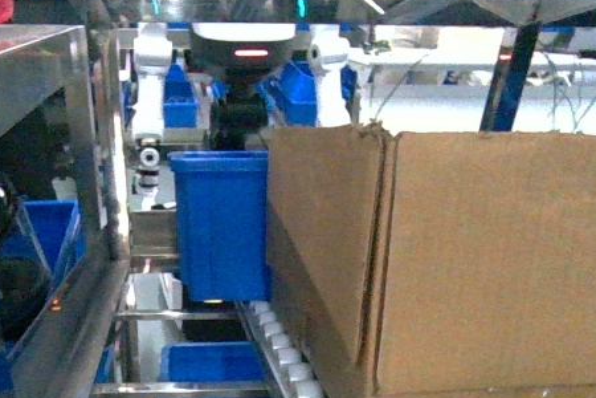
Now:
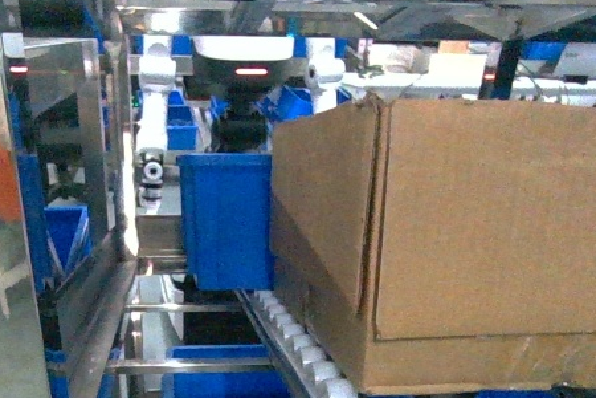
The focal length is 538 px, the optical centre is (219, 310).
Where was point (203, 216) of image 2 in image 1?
[195, 224]
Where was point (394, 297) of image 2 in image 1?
[397, 349]
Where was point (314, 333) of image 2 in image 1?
[311, 364]
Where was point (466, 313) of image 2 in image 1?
[477, 364]
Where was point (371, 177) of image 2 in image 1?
[374, 217]
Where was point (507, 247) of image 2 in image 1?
[525, 294]
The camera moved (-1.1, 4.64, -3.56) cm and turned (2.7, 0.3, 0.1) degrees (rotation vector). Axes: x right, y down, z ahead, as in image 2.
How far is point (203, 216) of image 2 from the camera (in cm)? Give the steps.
Match in image 1: (195, 224)
Lens distortion: small
Without the rotation = (195, 224) rotated by (-2.7, -0.3, -0.1) degrees = (192, 250)
Disparity in y = 250 - 216 = 34 px
Pixels from centre = 250 - 310 = -60 px
Depth = (focal length × move down - pixels from centre × move ahead) / disparity = (538 × 4.64 - (-60) × (-3.56)) / 34 = (2496.32 - 213.6) / 34 = 2282.72 / 34 = 67.1 cm
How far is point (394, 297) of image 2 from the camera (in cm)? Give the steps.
Match in image 1: (397, 349)
Lens distortion: small
Without the rotation = (397, 349) rotated by (-2.7, -0.3, -0.1) degrees = (395, 374)
Disparity in y = 374 - 297 = 77 px
Pixels from centre = 374 - 310 = 64 px
Depth = (focal length × move down - pixels from centre × move ahead) / disparity = (538 × 4.64 - 64 × (-3.56)) / 77 = (2496.32 - (-227.84)) / 77 = 2724.16 / 77 = 35.4 cm
